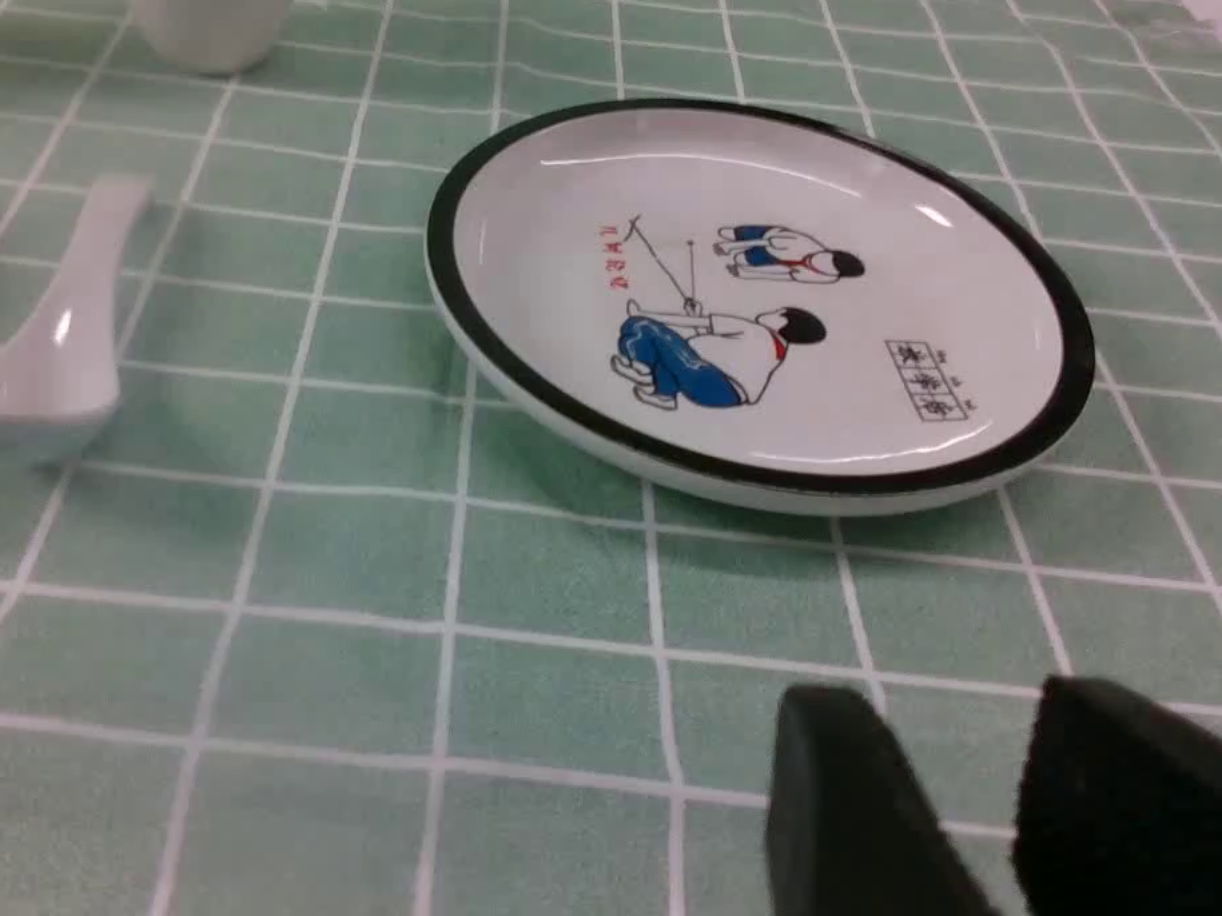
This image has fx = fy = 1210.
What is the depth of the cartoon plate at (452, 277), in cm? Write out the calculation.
Real size ≈ 19.4 cm
Edge pixels: (431, 209), (1082, 407)
Apparent size = √((1082 - 431)² + (407 - 209)²) = 680 px
Depth = focal length · real size / apparent size = 1210 · 19.4 / 680 = 34.5 cm
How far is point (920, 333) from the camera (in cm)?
38.0
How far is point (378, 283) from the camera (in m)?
0.37
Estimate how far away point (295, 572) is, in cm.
28.6
